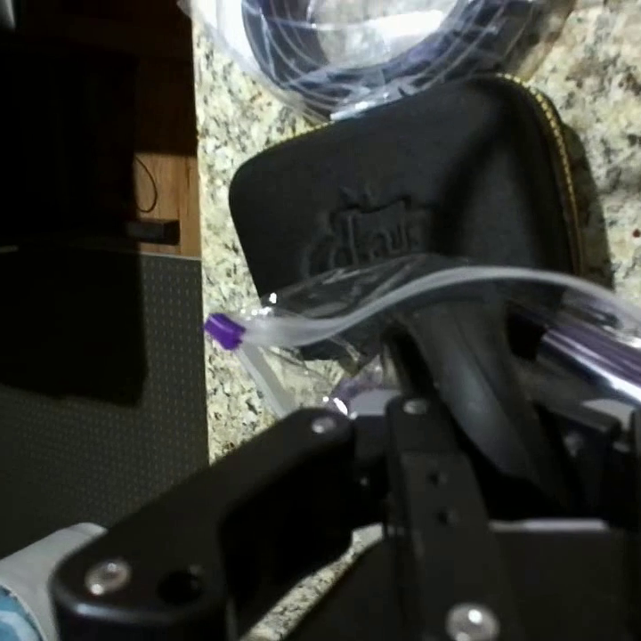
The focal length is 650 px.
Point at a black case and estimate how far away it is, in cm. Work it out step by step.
Position in the image: (436, 176)
Edge pixels: (229, 198), (569, 172)
Apparent span = sqrt((569 - 229)^2 + (198 - 172)^2) = 341 px
Physical span ≈ 13.7 cm
Depth = focal length * physical span / apparent span = 650 * 13.7 / 341 = 26.1 cm
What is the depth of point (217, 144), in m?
0.35
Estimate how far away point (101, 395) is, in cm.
176.7
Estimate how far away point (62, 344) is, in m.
1.79
